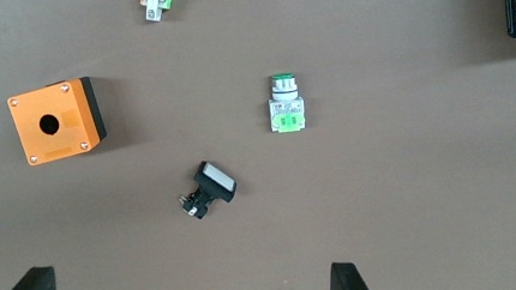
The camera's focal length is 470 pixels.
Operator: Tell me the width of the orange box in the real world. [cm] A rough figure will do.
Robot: It measures about 9 cm.
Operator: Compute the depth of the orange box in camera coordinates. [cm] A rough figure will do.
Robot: 49 cm or so.
